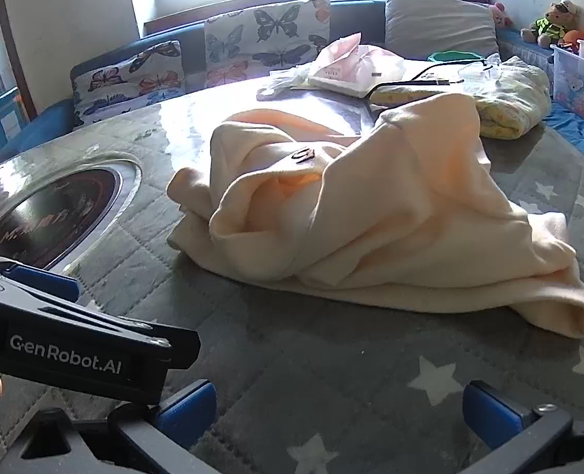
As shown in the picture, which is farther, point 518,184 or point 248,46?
point 248,46

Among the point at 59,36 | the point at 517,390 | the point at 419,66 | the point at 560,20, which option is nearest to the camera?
the point at 517,390

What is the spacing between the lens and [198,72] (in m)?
1.792

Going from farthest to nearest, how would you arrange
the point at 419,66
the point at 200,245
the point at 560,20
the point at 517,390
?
the point at 560,20, the point at 419,66, the point at 200,245, the point at 517,390

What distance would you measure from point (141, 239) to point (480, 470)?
0.959ft

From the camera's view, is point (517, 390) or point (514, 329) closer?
point (517, 390)

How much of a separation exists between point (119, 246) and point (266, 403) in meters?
0.195

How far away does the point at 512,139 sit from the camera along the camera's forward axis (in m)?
0.331

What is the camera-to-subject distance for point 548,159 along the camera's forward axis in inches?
12.28

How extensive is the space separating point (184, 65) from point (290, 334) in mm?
1918

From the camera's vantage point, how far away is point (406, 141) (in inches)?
7.10

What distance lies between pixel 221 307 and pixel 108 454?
14.8cm

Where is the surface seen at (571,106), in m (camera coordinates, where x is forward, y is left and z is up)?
(1.166, -1.069, 0.568)

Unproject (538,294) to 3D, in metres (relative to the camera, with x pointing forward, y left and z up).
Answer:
(0.160, -0.121, -0.025)

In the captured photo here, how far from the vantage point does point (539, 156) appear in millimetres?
317

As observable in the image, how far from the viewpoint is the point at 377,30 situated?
176.0 cm

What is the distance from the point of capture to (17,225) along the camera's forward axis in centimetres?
39.4

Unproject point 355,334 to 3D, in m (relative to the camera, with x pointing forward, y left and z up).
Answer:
(0.191, -0.032, -0.050)

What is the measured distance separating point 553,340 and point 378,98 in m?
0.348

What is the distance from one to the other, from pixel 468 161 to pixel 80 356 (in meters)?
0.203

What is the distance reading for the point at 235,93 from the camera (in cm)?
58.5

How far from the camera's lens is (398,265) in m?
0.191

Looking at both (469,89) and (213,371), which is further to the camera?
(469,89)
